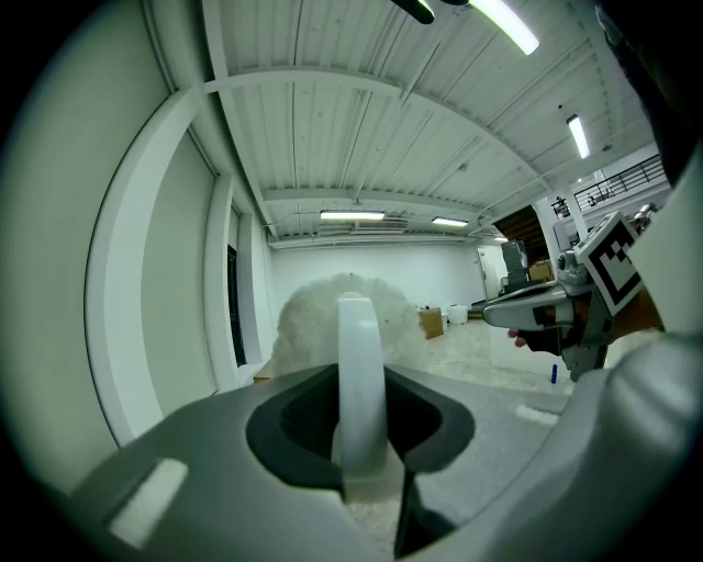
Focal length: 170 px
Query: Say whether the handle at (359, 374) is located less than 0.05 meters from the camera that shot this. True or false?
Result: false
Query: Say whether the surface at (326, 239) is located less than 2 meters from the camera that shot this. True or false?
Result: false
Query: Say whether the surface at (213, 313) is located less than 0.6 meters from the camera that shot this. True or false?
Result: false
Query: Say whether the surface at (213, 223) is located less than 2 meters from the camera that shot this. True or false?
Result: true
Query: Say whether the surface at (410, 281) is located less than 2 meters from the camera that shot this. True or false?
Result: false
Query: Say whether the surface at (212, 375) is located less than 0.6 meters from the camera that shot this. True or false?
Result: false
